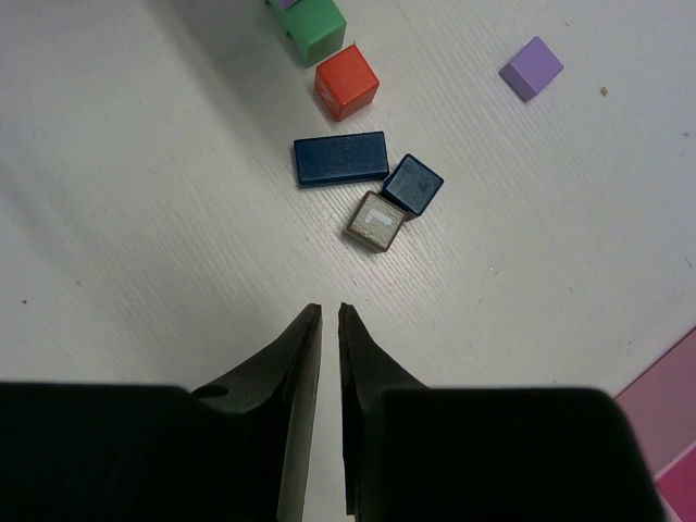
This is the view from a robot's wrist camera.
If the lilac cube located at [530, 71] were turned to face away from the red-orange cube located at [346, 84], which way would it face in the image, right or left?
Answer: Right
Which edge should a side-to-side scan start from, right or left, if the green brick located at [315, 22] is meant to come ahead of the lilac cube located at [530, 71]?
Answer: Left
